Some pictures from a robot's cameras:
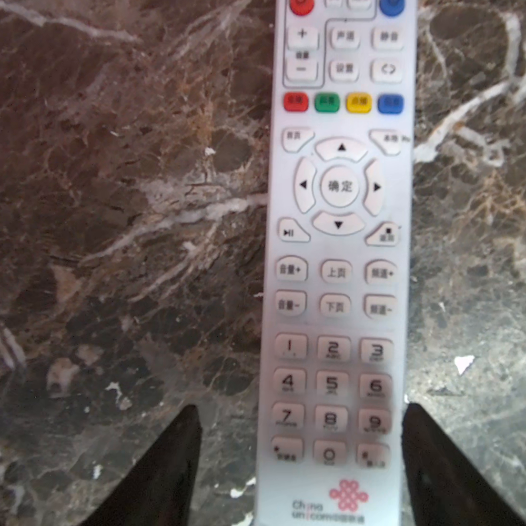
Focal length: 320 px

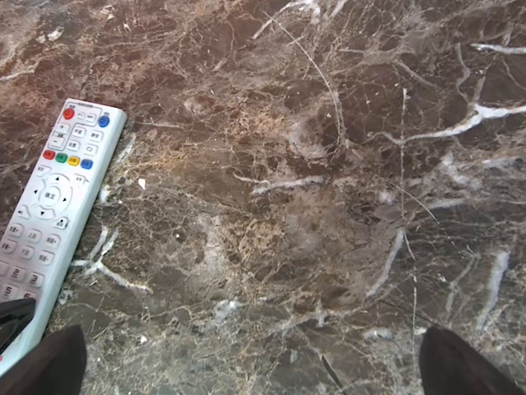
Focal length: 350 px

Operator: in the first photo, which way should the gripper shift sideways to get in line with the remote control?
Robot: right
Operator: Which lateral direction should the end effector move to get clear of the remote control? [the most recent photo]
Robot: right
